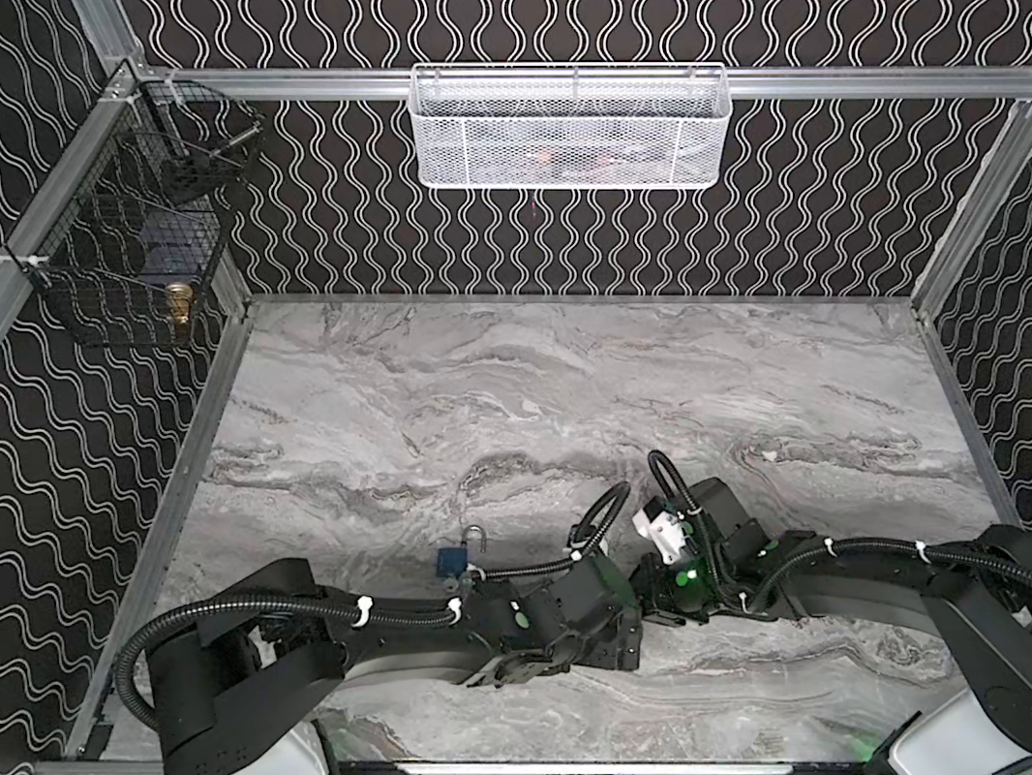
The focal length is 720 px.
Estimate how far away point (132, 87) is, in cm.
91.4
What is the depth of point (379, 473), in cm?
101.4
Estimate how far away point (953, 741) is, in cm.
57.2
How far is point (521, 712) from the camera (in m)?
0.822
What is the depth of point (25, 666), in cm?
76.1
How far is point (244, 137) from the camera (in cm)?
92.7
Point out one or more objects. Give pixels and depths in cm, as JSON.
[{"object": "brass padlock in basket", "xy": [179, 294], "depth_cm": 82.6}]
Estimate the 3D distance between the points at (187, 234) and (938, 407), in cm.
109.1
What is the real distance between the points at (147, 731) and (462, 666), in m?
0.474
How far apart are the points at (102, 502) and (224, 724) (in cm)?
59.1
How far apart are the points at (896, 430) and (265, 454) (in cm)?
91.7
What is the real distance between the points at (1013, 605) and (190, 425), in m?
1.069
